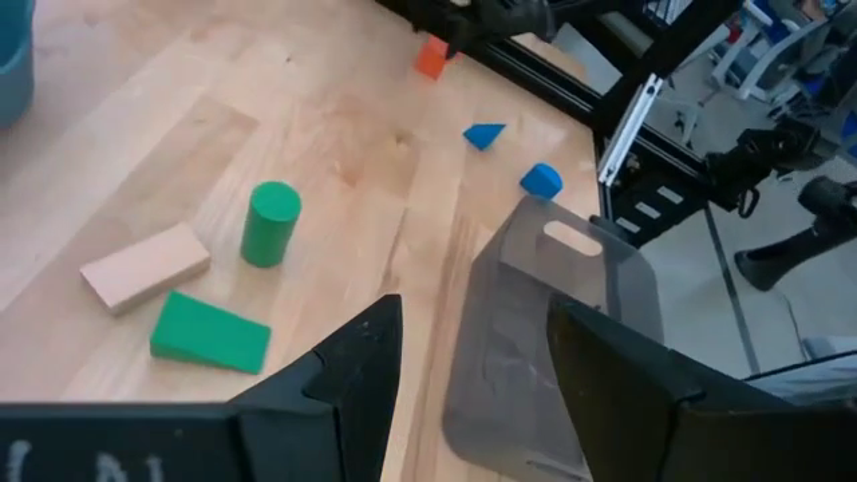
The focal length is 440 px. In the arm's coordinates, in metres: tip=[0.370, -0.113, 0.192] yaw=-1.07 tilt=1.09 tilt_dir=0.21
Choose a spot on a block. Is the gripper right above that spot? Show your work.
Block: pixel (129, 276)
Going straight down, the gripper lands at: (290, 465)
Error right in the picture ≈ -0.112 m
Error up in the picture ≈ 0.084 m
Picture right, in the arm's axes = (cos(yaw), sin(yaw)) = (cos(-1.07), sin(-1.07)) = (0.480, -0.877)
Picture up, in the arm's axes = (-sin(yaw), cos(yaw)) = (0.877, 0.480)
Move = error right × picture right + error up × picture up = -0.112 × (0.480, -0.877) + 0.084 × (0.877, 0.480) = (0.020, 0.139) m
Target = tip + move = (0.370, -0.113) + (0.020, 0.139) = (0.390, 0.026) m
Distance to move = √(0.020² + 0.139²) = 0.140 m
Lined up (within 0.02 m)? 0.140 ≥ 0.02, so no
